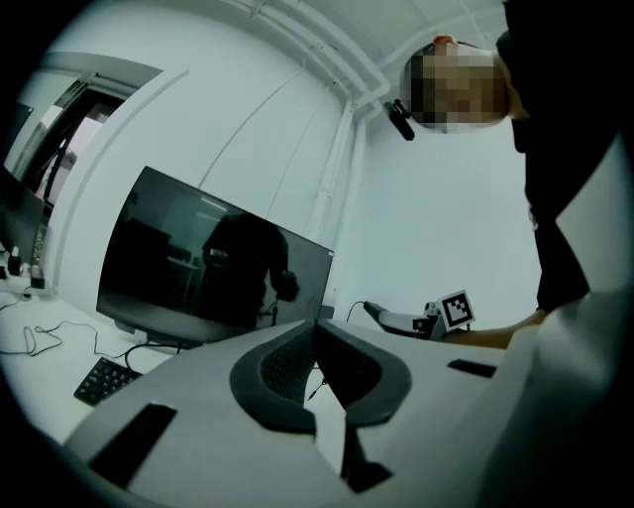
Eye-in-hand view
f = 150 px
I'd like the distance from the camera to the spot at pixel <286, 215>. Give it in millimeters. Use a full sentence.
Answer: The spot at pixel <286, 215> is at a depth of 699 millimeters.
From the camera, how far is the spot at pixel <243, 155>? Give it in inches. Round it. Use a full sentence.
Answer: In camera coordinates, the spot at pixel <243, 155> has a depth of 22 inches.
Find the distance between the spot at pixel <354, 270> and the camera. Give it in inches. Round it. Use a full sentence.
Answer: The spot at pixel <354, 270> lies at roughly 40 inches from the camera.
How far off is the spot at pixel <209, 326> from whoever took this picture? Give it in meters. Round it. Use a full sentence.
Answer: From the lens, the spot at pixel <209, 326> is about 0.29 meters away.
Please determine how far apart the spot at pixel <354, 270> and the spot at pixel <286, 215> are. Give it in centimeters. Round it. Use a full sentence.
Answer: The Euclidean distance from the spot at pixel <354, 270> to the spot at pixel <286, 215> measures 59 centimeters.
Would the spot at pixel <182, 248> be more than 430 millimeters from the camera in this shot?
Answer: no
